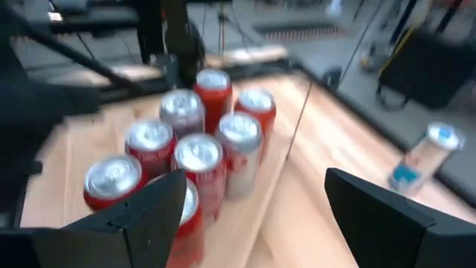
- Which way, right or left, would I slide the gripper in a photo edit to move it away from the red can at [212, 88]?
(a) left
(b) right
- b
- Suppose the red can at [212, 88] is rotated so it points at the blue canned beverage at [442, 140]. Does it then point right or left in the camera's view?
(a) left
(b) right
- b
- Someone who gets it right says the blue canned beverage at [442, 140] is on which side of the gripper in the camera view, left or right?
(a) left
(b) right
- b
